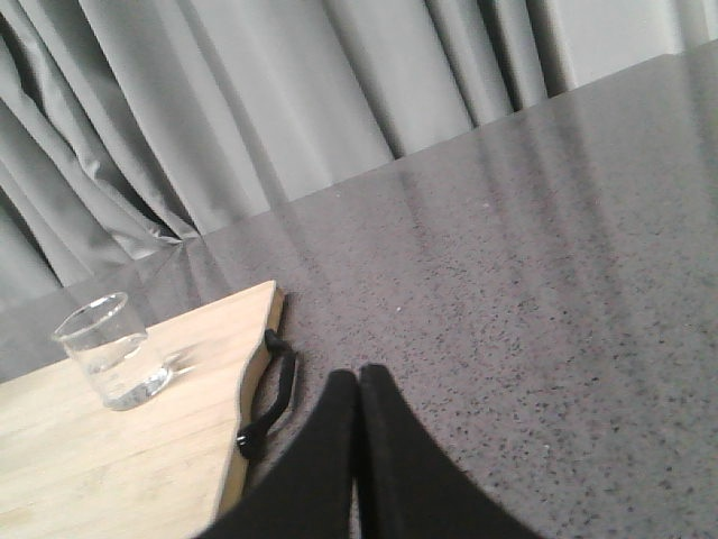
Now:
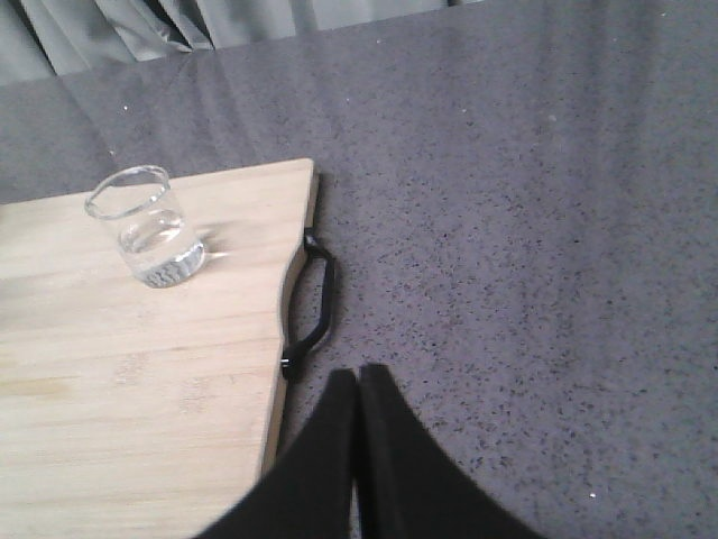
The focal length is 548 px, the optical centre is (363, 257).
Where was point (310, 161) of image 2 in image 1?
[273, 281]
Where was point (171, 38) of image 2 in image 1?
[161, 234]
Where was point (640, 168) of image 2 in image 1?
[564, 219]
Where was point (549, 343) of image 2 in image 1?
[498, 365]
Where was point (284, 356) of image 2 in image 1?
[240, 433]
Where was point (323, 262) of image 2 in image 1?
[285, 356]
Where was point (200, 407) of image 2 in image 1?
[154, 495]
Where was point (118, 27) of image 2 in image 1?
[115, 234]
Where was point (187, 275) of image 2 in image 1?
[154, 393]
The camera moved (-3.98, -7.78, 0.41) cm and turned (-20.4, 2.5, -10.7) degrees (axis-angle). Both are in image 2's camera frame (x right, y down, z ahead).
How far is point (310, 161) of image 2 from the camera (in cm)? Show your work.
Match in image 1: (273, 281)
Lens distortion: small
Corrected for the turn = (273, 281) rotated by (20.4, -2.5, 10.7) degrees = (258, 59)
Parallax in y = 59 - 161 = -102 px
Pixels from centre = 59 - 257 = -198 px
Depth = (focal length · move down - pixels from centre · move ahead) / parallax = (548 · (-7.78) - (-198) · 0.41) / (-102) = (-4263.44 - (-81.18)) / (-102) = -4182.26 / (-102) = 41.0 cm
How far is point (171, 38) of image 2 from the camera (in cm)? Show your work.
Match in image 1: (161, 234)
Lens distortion: small
Corrected for the turn = (161, 234) rotated by (20.4, -2.5, 10.7) degrees = (140, -21)
Parallax in y = -21 - 38 = -59 px
Pixels from centre = -21 - 257 = -278 px
Depth = (focal length · move down - pixels from centre · move ahead) / parallax = (548 · (-7.78) - (-278) · 0.41) / (-59) = (-4263.44 - (-113.98)) / (-59) = -4149.46 / (-59) = 70.3 cm
